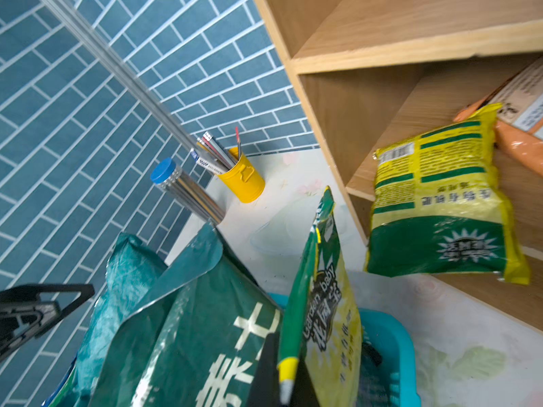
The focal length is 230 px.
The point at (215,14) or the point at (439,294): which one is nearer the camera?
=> The point at (439,294)
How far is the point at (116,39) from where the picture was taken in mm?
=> 608mm
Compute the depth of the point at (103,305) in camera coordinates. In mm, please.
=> 240mm
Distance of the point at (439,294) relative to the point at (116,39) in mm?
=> 869mm
